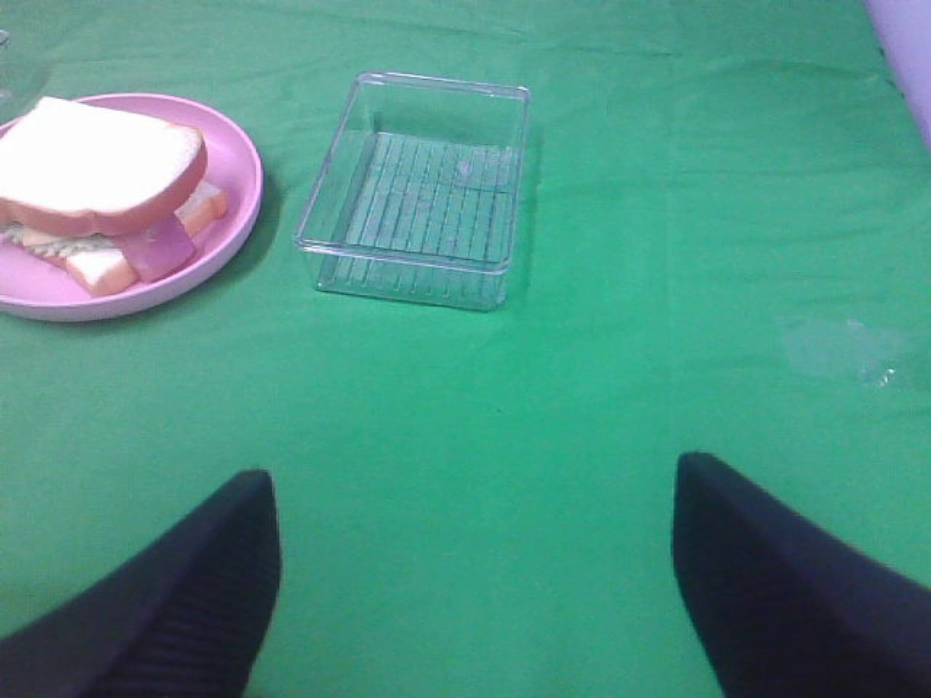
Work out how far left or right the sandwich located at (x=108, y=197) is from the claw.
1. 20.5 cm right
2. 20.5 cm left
2
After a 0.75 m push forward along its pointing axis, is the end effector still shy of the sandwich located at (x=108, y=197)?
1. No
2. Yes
1
